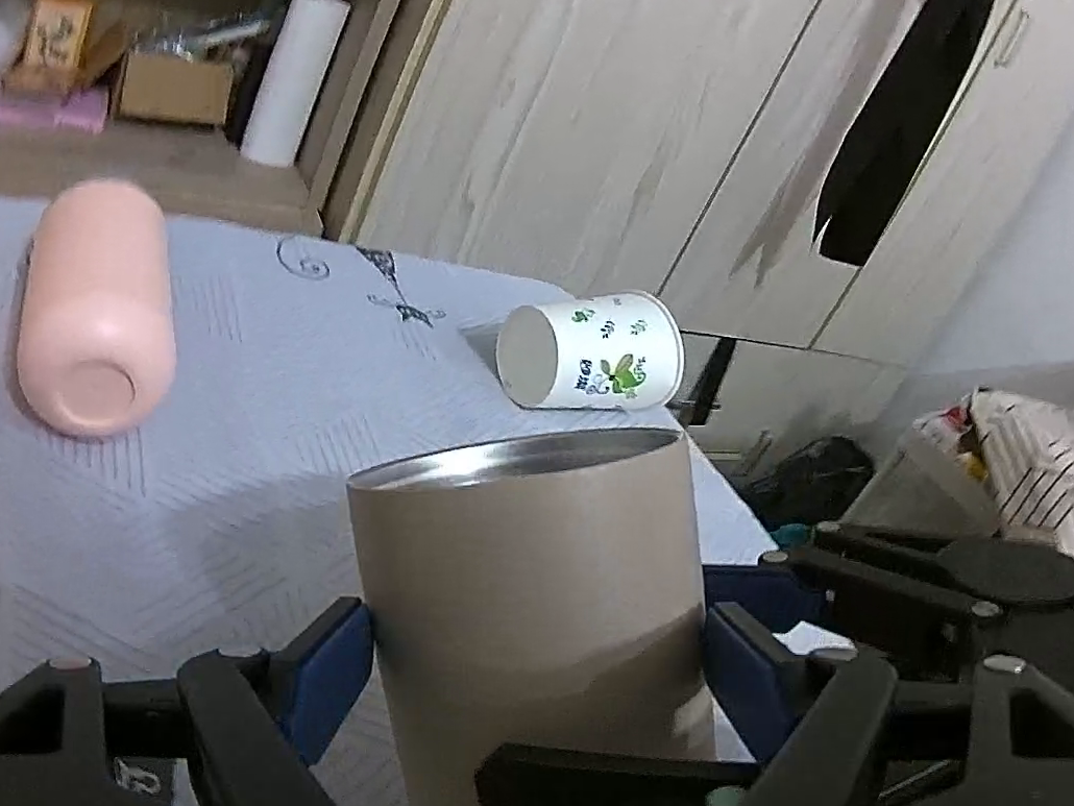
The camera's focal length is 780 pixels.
If a gradient fades the image to black at its top edge, which of the pink cup seen at <95, 337> or the tan cup seen at <530, 578> would be dimmed more?
the pink cup
If you spun the picture half a turn, which of the pink cup seen at <95, 337> or the tan cup seen at <530, 578> would sit higher in the frame?
the tan cup
Which thirds line would the pink cup seen at <95, 337> have to cross the centre of the frame to reach: left or right?
right
If the image is rotated 180 degrees, which side of the pink cup seen at <95, 337> does the tan cup seen at <530, 578> end up on: left or right?
left
Leaving out the nearer of the tan cup seen at <530, 578> and the pink cup seen at <95, 337> to the camera, is the tan cup seen at <530, 578> the one left?
no
